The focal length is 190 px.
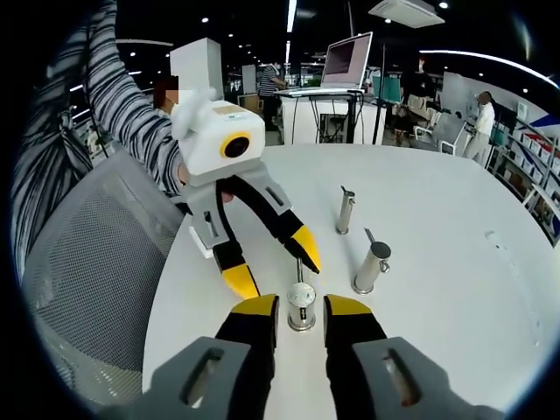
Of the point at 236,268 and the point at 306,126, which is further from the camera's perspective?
the point at 306,126

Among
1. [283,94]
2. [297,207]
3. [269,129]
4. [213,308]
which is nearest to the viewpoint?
[213,308]

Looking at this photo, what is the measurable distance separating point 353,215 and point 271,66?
3.72m

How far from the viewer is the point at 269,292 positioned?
0.605 feet

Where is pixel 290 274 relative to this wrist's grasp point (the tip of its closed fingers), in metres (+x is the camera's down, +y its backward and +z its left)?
(0.006, -0.077, 0.005)

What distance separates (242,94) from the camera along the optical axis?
13.340 ft

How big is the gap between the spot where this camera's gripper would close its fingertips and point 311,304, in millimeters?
14

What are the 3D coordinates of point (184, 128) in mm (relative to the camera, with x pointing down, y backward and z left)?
(-69, -119, 86)

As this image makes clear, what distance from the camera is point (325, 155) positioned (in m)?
0.47

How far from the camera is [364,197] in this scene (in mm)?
315

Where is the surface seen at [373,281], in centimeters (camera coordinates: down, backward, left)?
(6.7, -16.3, -8.1)

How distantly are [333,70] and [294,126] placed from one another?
50.83 inches

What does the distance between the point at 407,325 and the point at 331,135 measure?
282.5cm

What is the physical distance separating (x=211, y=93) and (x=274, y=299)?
0.573ft

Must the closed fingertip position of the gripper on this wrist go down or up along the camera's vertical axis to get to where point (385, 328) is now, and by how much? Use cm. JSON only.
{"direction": "down", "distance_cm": 5.4}

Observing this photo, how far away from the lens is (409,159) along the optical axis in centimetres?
47.2

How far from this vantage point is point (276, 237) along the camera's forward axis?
0.596 feet

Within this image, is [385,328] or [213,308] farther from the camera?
[213,308]

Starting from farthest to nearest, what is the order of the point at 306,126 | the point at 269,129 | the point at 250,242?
the point at 269,129
the point at 306,126
the point at 250,242

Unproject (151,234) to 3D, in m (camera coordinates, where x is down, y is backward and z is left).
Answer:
(0.035, -0.249, 0.239)

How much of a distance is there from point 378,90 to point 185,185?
1.90 m

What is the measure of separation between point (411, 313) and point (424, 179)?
0.36 m

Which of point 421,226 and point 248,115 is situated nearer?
point 248,115

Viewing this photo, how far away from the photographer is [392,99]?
50.40 inches

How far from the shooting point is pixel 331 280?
194 mm

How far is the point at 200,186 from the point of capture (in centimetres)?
15.6

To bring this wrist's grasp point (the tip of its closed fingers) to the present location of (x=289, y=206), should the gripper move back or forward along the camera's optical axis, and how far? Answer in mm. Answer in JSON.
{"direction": "forward", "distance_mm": 62}
